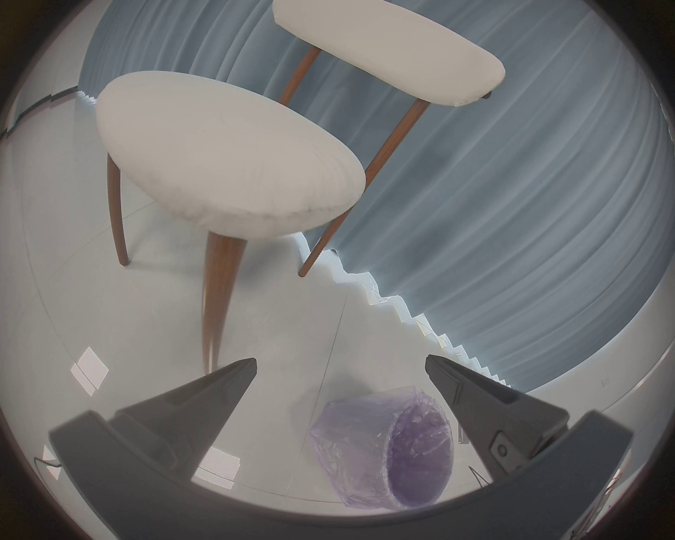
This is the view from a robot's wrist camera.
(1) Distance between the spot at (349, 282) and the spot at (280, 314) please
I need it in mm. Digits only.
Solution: 363
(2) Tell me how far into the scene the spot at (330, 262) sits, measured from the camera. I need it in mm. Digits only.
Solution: 796
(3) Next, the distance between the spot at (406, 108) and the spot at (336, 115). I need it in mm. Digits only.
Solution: 203
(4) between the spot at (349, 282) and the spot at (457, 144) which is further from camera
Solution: spot at (349, 282)
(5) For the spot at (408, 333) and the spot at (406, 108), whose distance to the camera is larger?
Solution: spot at (408, 333)
